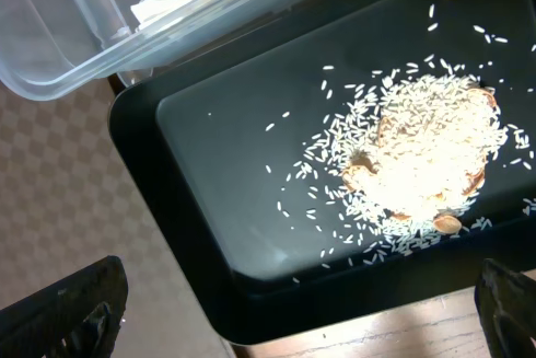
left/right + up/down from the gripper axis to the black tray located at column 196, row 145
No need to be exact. 3 inches to the left; 1 inch down
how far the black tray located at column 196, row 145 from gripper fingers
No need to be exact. 7 inches
